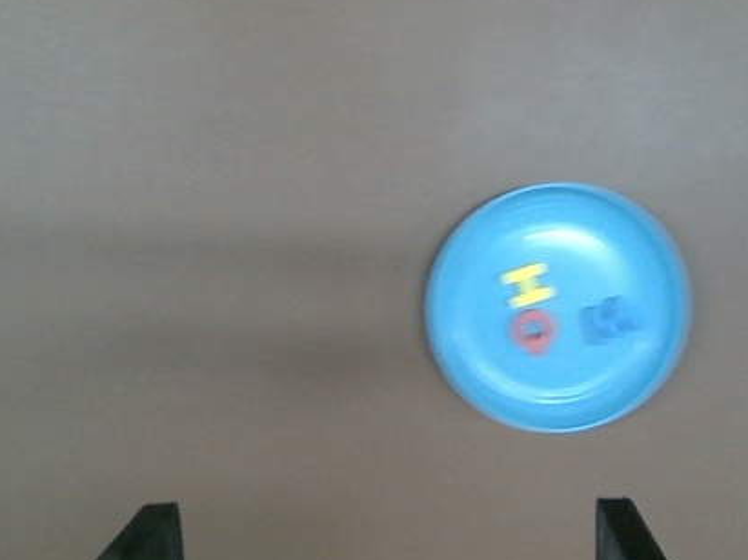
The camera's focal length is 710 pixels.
| remaining stroke from the gripper tips to the blue plate @ (x=461, y=342) | 397 mm |
| the blue plate @ (x=461, y=342) offset left or right of the jaws | 34 mm right |
